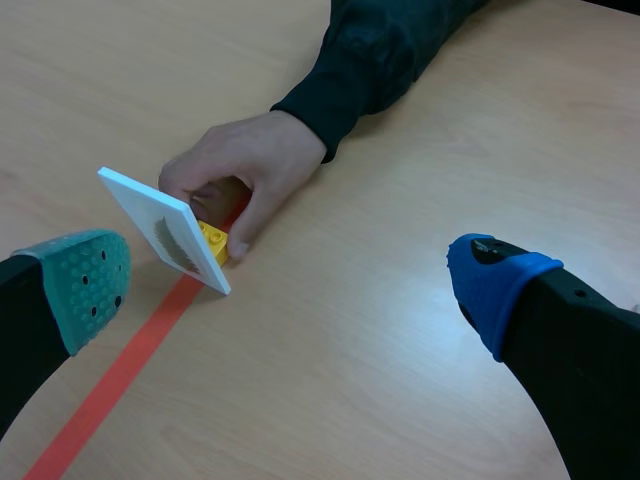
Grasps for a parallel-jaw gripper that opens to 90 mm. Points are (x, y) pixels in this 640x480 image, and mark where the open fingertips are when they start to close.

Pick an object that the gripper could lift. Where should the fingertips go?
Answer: [[135, 247], [189, 190]]

